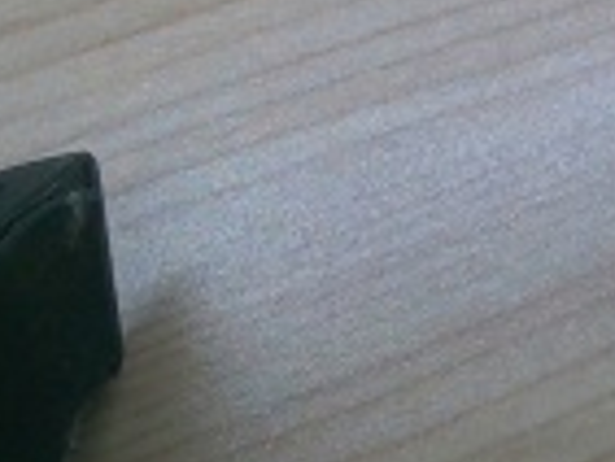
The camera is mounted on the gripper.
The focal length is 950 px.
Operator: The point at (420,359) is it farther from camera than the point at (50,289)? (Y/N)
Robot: Y
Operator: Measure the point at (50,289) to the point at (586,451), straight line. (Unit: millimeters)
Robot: 55
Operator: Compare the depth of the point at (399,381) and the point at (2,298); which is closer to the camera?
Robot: point at (2,298)
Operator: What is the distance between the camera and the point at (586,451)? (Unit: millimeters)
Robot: 98
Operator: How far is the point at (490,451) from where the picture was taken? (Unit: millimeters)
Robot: 99
